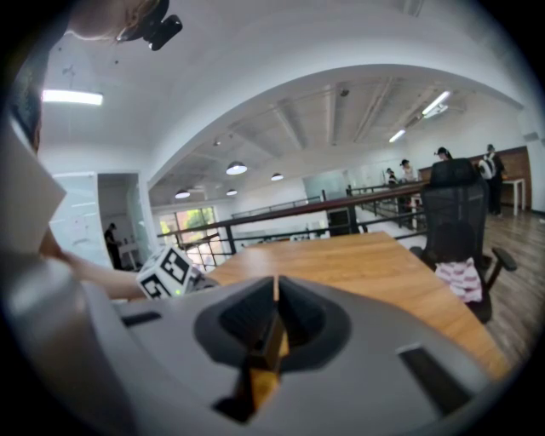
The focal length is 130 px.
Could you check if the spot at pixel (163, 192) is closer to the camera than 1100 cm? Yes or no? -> yes
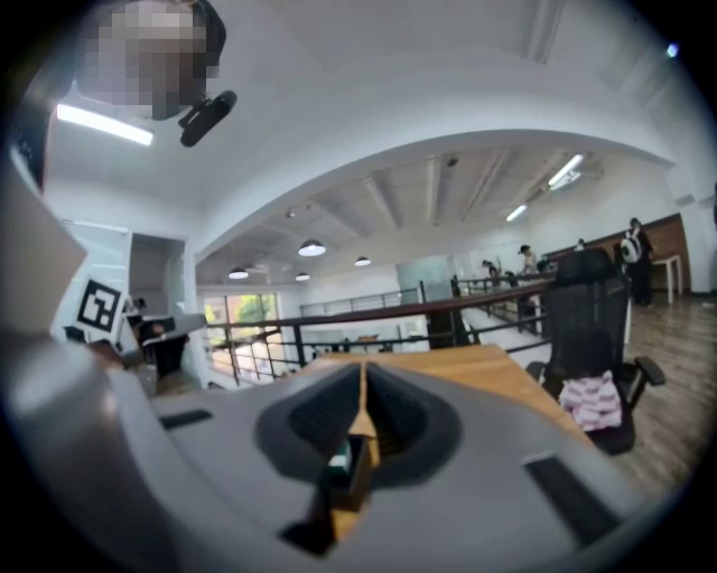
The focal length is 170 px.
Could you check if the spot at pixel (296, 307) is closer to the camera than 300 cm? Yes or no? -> no
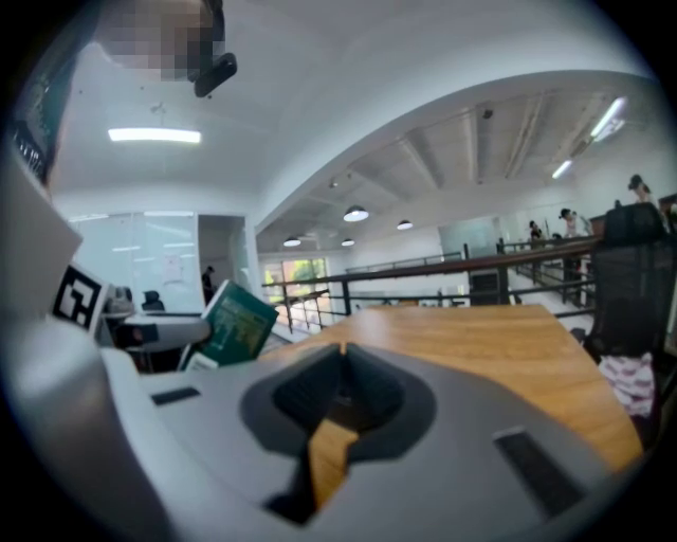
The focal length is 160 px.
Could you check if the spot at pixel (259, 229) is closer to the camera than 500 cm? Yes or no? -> yes
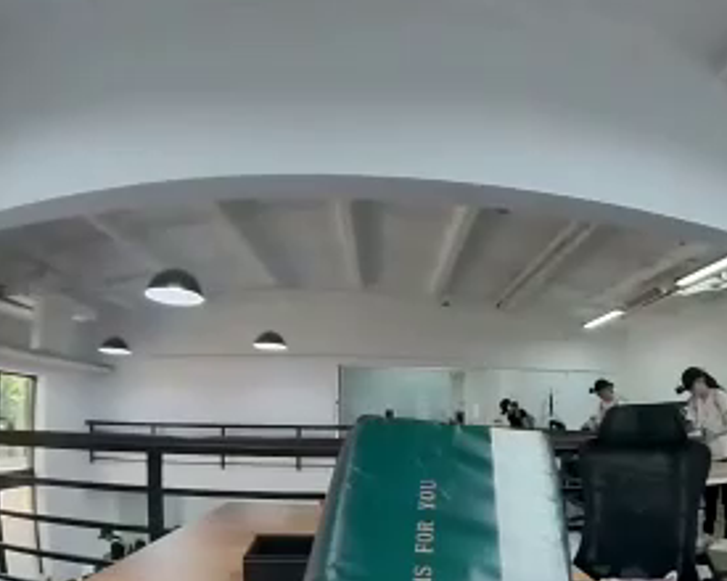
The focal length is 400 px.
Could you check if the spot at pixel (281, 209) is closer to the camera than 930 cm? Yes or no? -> yes
